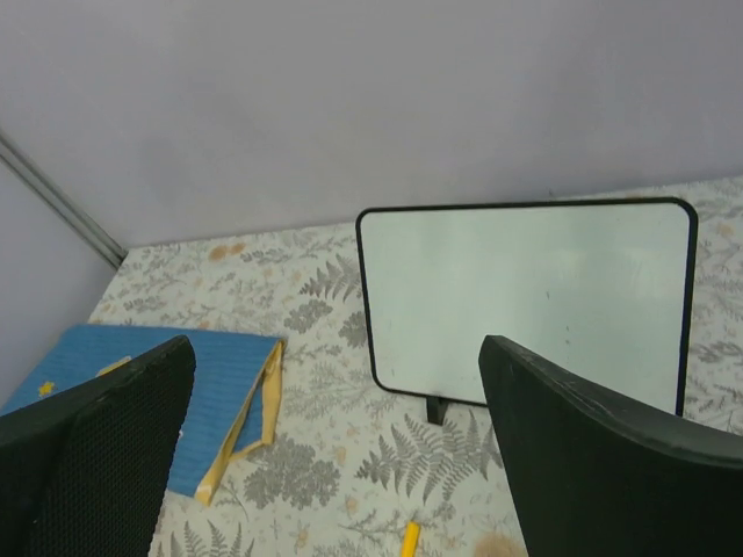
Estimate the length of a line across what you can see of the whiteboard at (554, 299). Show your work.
Physical size ≈ 29.2 cm
Edges: (365, 290), (688, 306)
Size in pixels = √((688 - 365)² + (306 - 290)²) = 323 px
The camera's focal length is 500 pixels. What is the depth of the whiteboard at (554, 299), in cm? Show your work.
Depth = focal length × physical size / size in pixels = 500 × 29.2 / 323 = 45.2 cm
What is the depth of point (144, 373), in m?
0.112
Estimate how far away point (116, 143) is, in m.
0.792
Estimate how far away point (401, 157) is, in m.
0.707
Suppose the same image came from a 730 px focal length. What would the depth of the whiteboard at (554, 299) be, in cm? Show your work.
Depth = focal length × physical size / size in pixels = 730 × 29.2 / 323 = 66.0 cm
